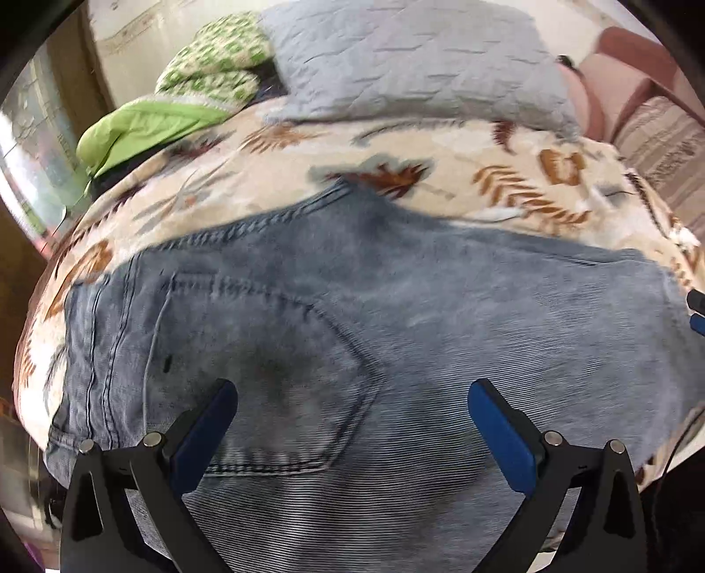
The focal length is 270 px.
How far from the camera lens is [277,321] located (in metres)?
0.15

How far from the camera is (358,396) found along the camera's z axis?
0.14 meters

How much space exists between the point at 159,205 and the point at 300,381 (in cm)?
34.1

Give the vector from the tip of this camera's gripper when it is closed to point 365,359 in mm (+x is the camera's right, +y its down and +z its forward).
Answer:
(8, -4, 16)

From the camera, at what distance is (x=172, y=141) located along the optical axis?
1.223ft

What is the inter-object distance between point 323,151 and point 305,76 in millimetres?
214

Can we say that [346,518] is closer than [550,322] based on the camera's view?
Yes

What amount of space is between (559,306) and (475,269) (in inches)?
2.87

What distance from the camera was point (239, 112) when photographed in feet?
1.42

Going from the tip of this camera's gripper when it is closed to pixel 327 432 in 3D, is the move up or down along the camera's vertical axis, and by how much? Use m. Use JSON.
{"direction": "down", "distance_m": 0.030}

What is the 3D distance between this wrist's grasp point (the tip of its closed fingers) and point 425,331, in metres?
0.05

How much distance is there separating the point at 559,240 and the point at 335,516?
27.7 centimetres

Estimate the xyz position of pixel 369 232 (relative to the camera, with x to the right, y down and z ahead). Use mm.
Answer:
(12, -50, 185)

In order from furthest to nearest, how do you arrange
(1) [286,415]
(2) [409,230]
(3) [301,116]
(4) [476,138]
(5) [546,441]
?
(3) [301,116] > (4) [476,138] > (2) [409,230] > (1) [286,415] > (5) [546,441]

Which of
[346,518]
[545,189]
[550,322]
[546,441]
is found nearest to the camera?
[546,441]

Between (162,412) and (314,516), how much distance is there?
0.09m

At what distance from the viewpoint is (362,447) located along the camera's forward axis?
12.0cm

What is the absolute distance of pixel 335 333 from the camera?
0.15m

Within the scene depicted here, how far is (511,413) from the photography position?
7.5 centimetres

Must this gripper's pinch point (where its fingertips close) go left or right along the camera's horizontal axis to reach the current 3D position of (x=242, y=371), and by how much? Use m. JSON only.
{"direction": "left", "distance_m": 0.056}

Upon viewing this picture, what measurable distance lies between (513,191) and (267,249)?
27.6cm

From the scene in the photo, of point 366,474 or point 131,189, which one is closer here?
point 366,474

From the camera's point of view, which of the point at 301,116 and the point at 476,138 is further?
the point at 301,116

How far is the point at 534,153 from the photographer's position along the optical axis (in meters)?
0.32

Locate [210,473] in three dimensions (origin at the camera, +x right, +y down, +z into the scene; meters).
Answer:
(-0.070, 0.084, 0.101)

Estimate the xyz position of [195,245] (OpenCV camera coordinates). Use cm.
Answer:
(-11.4, -4.2, 17.1)

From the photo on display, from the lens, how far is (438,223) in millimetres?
209
